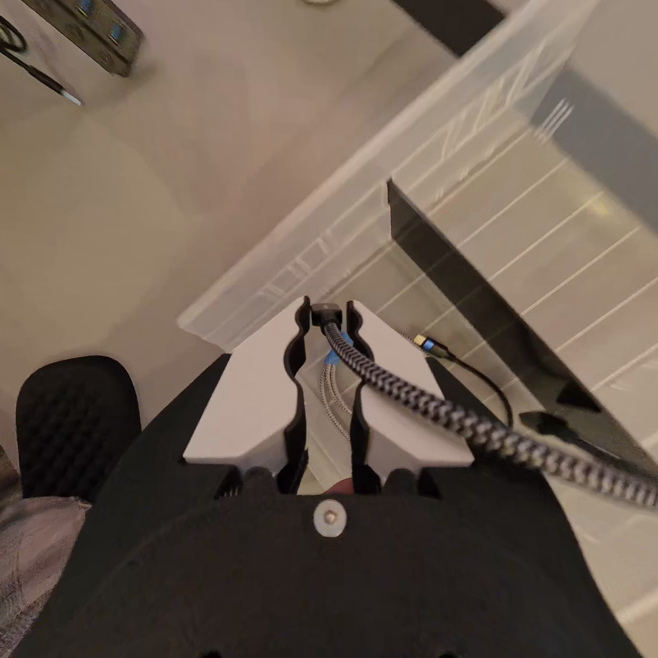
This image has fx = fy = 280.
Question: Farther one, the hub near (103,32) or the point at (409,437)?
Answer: the hub near (103,32)

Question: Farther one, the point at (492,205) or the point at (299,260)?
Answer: the point at (492,205)

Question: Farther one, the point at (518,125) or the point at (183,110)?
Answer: the point at (183,110)

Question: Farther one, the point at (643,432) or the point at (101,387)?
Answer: the point at (101,387)

